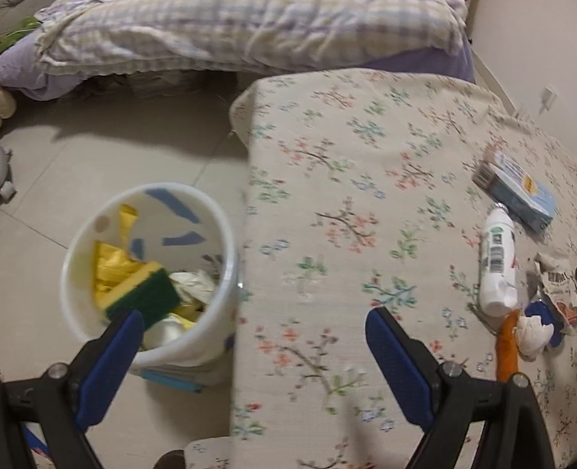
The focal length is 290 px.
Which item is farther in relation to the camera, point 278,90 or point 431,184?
point 278,90

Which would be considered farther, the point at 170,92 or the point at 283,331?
the point at 170,92

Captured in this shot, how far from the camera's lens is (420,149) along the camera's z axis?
296 mm

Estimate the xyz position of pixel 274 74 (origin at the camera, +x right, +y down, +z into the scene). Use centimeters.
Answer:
(-2.2, -34.3, 54.4)

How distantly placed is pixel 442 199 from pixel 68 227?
0.79m

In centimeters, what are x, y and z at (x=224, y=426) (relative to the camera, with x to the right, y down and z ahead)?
(-9.9, 33.0, 39.8)

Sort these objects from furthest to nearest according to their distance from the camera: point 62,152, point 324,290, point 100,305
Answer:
1. point 62,152
2. point 100,305
3. point 324,290

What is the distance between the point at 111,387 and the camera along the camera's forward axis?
69 millimetres

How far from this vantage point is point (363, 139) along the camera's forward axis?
11.85 inches

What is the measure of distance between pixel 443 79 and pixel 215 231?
41.5cm

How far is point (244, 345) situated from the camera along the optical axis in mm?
194

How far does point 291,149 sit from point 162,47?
47.0cm

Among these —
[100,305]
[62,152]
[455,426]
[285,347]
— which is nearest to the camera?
[455,426]

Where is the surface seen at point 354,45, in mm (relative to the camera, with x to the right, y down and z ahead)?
(126, -329, 412)

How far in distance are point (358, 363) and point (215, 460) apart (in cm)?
23.1

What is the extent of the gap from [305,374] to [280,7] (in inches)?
22.94

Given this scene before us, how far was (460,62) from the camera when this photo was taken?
40.3cm

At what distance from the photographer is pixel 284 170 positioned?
0.28m

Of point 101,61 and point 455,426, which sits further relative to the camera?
point 101,61

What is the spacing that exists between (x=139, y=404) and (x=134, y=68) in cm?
77.2

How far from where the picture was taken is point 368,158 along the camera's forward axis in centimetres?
28.5

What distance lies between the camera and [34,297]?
46.3cm

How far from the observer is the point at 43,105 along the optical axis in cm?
89.1
